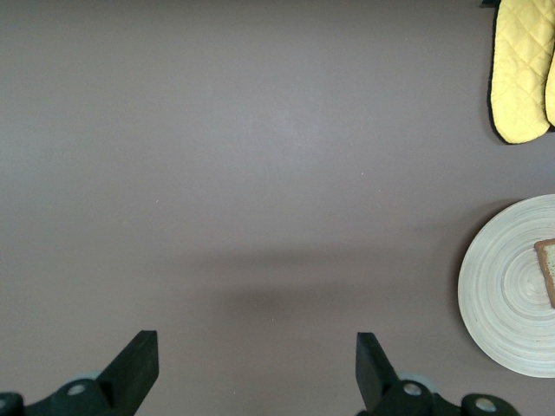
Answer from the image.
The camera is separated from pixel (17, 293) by 58 centimeters.
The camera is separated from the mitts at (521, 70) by 51 centimeters.
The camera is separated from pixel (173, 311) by 57 centimeters.
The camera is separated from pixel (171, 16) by 53 centimeters.
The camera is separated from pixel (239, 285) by 57 centimeters.
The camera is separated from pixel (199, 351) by 58 centimeters.
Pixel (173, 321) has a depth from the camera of 58 centimeters.
